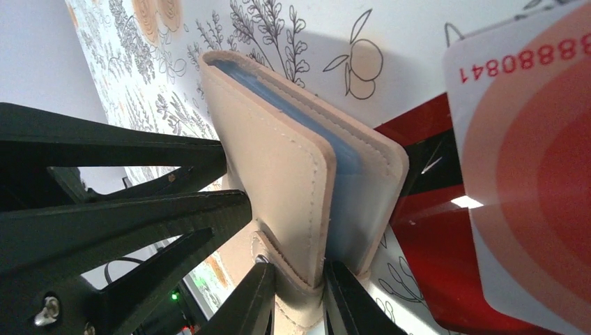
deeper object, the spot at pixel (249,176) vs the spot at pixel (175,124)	The spot at pixel (175,124).
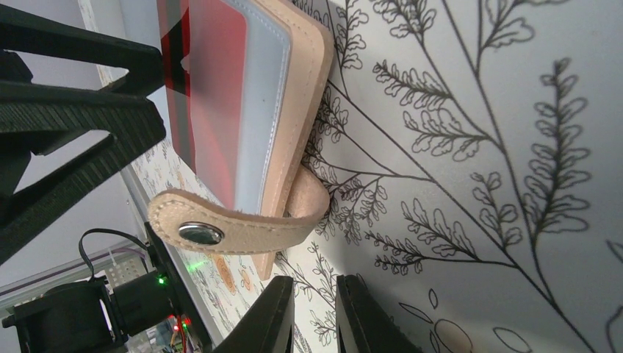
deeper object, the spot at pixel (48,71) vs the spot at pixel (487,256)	The spot at pixel (48,71).
